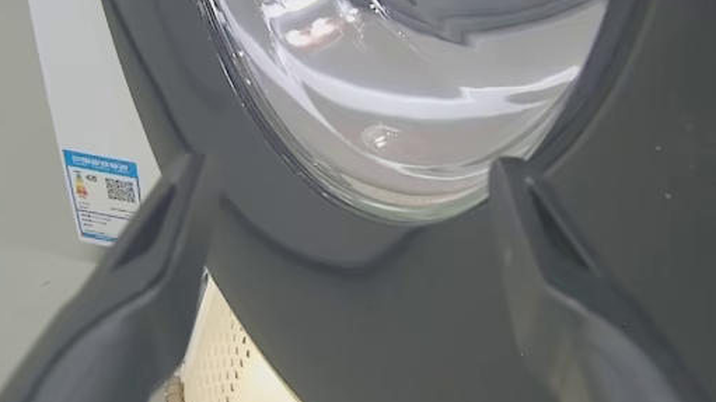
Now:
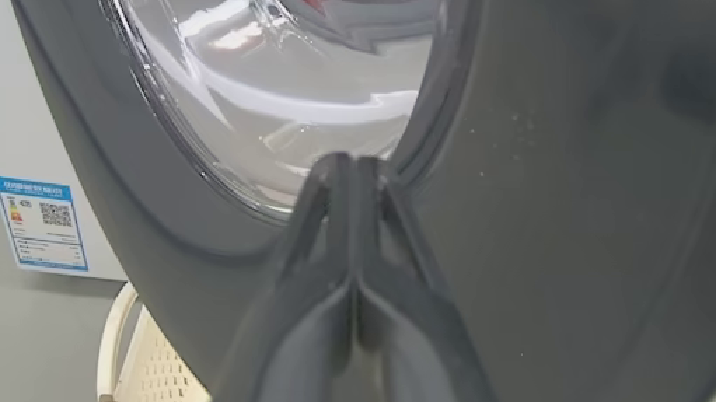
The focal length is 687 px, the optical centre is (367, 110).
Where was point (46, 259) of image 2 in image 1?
[108, 234]
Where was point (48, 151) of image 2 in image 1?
[120, 127]
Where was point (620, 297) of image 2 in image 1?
out of view
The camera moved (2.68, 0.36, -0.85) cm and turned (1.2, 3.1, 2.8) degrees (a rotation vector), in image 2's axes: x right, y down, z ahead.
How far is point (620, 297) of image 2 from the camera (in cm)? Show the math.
Match in image 1: out of view, so can't triangulate
Depth by eye ~ 12.2 cm
